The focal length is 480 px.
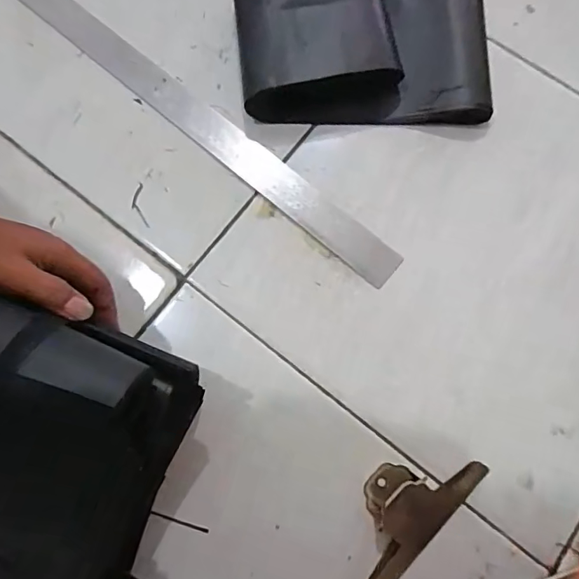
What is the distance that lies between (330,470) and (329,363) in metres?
0.090

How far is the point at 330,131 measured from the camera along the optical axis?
488mm

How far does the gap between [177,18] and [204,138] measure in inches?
6.07

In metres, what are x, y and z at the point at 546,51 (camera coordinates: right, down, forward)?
(0.273, -0.253, 0.502)

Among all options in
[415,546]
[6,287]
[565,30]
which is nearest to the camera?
[6,287]

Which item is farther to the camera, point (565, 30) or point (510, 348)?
point (565, 30)

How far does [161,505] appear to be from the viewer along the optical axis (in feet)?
1.366

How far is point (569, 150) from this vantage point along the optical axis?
47.5cm

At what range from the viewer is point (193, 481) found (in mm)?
421

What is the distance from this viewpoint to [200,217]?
0.469 m

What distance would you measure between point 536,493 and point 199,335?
0.321 metres

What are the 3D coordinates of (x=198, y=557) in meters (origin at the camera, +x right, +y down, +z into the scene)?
(-0.076, 0.221, 0.406)

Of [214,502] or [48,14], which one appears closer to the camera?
[214,502]

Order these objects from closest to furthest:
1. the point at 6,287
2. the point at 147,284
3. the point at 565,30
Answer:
the point at 6,287, the point at 147,284, the point at 565,30

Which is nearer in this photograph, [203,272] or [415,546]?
[415,546]

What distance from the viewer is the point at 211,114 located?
488 millimetres

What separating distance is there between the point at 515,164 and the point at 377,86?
15.7 cm

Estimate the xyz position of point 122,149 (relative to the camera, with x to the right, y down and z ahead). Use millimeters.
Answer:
(-170, -143, 481)

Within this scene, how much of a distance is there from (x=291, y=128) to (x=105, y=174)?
19.3 cm

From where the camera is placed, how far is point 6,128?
1.594 feet

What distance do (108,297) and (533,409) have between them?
379 mm

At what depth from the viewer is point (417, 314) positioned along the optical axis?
1.463ft

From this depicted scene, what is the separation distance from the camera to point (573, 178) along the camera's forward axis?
47.0cm
